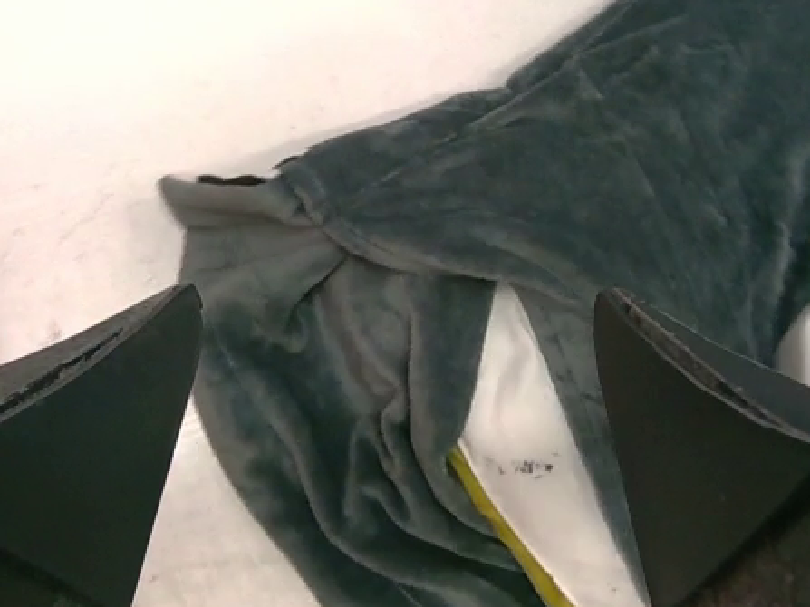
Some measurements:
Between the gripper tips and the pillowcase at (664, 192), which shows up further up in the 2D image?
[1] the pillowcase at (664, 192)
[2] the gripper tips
[1]
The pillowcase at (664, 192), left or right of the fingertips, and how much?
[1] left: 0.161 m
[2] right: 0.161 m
[2]
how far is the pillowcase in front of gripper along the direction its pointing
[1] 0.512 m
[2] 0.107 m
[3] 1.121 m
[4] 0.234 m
[4]
